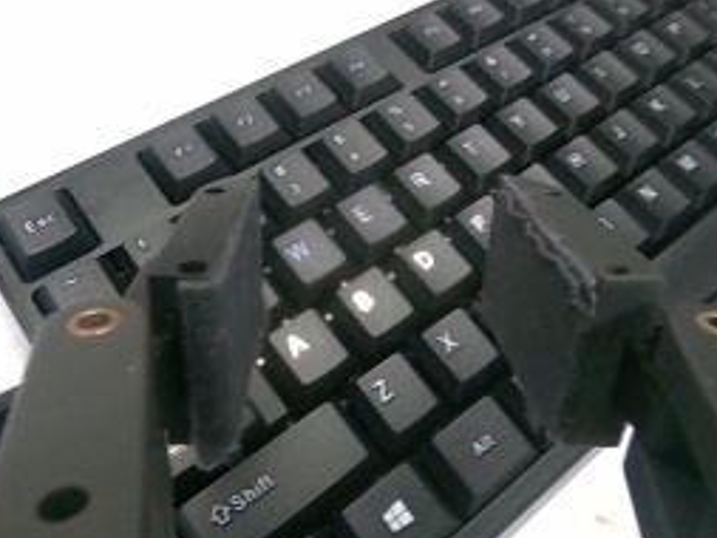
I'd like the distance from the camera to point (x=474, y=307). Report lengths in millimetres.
148 mm
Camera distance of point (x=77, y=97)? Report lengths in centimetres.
18.3 cm
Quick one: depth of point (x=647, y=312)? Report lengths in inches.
3.3 in
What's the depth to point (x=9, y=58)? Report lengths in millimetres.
187 mm
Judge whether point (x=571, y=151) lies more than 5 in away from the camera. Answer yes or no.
yes
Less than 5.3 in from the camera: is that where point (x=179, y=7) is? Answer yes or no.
no
